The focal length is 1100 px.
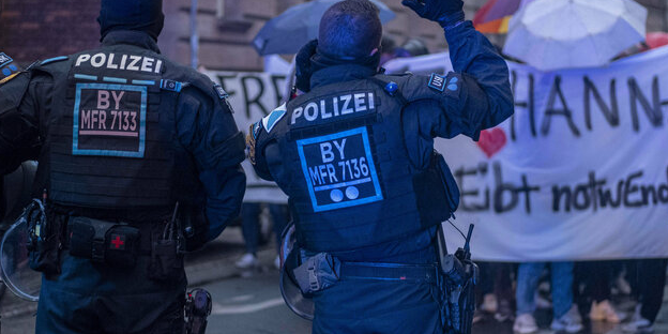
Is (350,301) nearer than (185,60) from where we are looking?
Yes

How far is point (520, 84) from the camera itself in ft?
25.3

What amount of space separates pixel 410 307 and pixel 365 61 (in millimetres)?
867

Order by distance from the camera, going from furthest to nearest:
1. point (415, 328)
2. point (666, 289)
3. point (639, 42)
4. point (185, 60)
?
point (185, 60) → point (666, 289) → point (639, 42) → point (415, 328)

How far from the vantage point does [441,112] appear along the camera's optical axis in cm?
367

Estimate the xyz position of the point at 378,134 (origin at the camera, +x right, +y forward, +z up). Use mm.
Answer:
(149, 3684, 110)

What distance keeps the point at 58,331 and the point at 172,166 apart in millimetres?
690

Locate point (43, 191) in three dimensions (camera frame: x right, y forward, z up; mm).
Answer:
(-1049, 3943, -87)

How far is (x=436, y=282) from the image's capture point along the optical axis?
3.68m

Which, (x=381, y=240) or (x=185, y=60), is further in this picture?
(x=185, y=60)

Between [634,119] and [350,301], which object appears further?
[634,119]

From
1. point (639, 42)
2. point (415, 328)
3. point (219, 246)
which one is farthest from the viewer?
point (219, 246)

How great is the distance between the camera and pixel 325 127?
3.74 meters

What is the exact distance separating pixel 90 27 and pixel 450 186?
13.4 m

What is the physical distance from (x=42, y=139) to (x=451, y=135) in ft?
4.84

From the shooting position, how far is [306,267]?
377 centimetres

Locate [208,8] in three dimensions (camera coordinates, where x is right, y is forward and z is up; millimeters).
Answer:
(-1924, 16693, 2431)

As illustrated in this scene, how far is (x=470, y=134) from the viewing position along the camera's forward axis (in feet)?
12.3

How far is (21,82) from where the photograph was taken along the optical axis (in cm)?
395

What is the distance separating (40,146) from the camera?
4090mm

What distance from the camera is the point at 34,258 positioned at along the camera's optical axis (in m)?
3.86

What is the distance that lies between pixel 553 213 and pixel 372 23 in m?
4.22

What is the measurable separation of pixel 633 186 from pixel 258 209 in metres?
4.02
